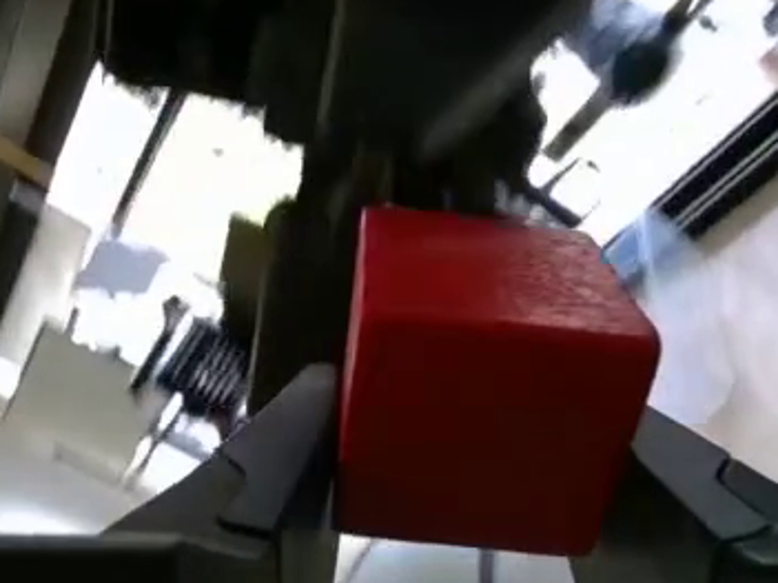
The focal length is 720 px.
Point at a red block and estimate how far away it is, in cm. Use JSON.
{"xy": [502, 338], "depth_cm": 6.5}
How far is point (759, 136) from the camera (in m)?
0.597
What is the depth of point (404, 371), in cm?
6.9
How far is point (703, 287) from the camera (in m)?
0.566
